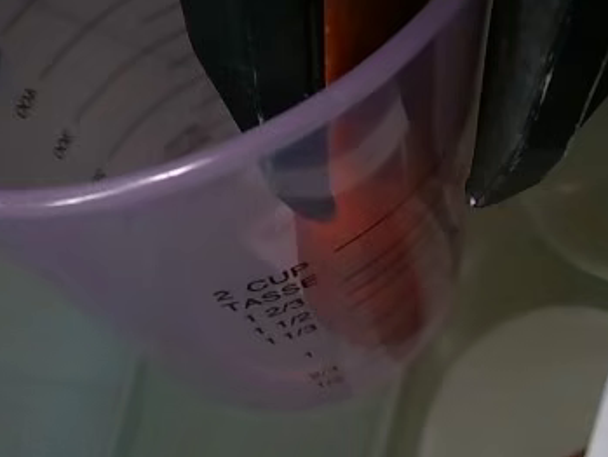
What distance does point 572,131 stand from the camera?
0.08 metres

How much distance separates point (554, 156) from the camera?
81mm

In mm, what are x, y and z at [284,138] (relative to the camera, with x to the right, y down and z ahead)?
(-2, -8, 65)

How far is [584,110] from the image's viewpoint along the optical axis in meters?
0.07

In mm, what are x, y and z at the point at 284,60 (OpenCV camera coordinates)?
(-2, -16, 70)

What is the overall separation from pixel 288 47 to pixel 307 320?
4.5 cm

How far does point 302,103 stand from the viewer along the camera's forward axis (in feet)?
0.22

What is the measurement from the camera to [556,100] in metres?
0.07

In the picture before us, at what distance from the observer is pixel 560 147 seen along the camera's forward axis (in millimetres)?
80

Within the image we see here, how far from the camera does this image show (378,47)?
0.07 meters

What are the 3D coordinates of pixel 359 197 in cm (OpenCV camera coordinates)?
(0.6, -0.3, 7.8)

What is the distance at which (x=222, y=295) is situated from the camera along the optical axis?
0.296 ft

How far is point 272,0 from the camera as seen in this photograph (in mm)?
66
